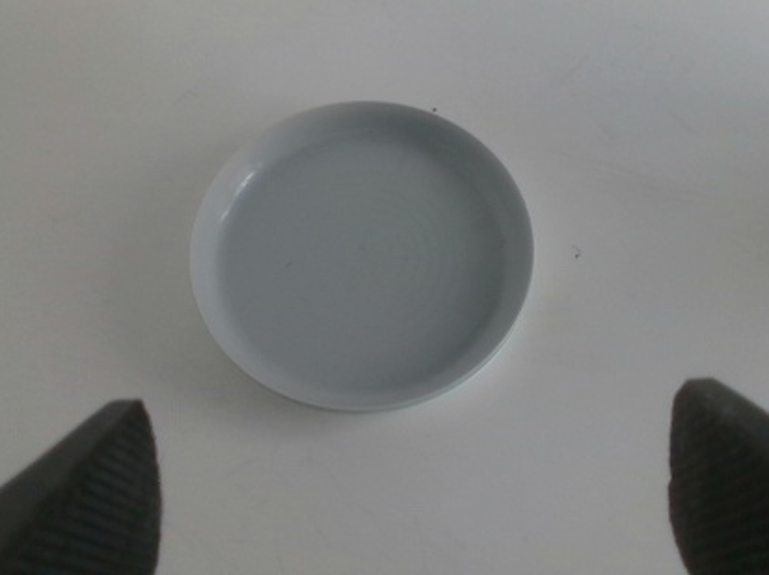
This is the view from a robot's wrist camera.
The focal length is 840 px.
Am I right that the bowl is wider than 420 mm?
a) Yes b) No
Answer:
b
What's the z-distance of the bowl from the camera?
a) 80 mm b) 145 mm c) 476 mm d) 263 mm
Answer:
c
